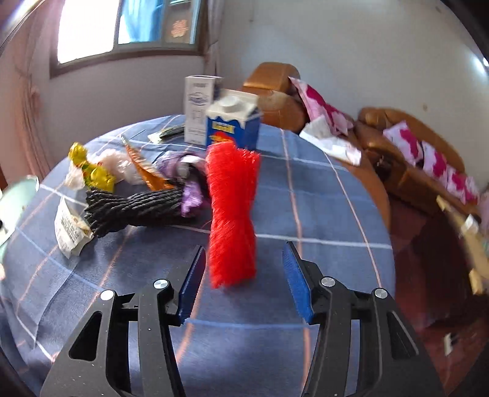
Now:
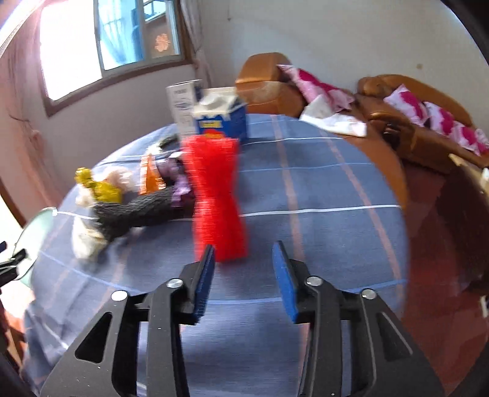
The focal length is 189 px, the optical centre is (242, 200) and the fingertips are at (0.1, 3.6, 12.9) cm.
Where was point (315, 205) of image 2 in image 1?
[319, 236]
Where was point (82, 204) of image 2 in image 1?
[71, 185]
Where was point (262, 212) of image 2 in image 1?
[268, 235]
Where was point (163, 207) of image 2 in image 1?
[166, 211]
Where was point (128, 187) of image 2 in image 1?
[124, 176]
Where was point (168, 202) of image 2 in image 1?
[172, 206]
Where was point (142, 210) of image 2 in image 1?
[140, 208]
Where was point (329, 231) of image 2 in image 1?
[332, 265]
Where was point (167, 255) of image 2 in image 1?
[164, 265]
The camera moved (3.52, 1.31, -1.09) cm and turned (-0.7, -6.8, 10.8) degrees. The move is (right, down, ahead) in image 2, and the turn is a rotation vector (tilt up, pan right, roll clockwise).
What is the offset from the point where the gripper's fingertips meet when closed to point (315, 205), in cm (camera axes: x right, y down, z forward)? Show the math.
Same point in image 1: (319, 236)
Lens distortion: too large to triangulate
Depth ≈ 19.5 cm
Right of the camera ≈ 8.0 cm
Down from the camera ≈ 0.6 cm
From the fingertips = (right, down, depth) - fingertips = (8.0, 0.6, 19.5) - (0.1, 3.6, 12.9) = (7.9, -3.0, 6.6) cm
Between the fingers? no
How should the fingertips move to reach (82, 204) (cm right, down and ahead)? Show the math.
Same point in image 1: (71, 185)
Lens distortion: too large to triangulate
Depth ≈ 21.8 cm
Right of the camera ≈ -25.0 cm
Down from the camera ≈ 0.6 cm
From the fingertips = (right, down, depth) - fingertips = (-25.0, 0.6, 21.8) - (0.1, 3.6, 12.9) = (-25.1, -3.0, 8.9) cm
Between the fingers? no
